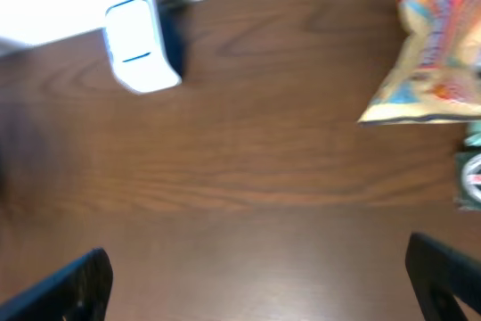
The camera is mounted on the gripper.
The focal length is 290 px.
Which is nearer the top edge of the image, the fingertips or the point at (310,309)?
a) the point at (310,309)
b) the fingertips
b
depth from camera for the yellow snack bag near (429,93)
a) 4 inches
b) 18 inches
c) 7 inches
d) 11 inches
d
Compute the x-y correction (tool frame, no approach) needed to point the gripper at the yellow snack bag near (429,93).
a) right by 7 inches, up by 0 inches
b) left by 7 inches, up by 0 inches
a
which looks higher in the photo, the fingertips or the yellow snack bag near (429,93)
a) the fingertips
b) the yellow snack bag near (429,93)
b
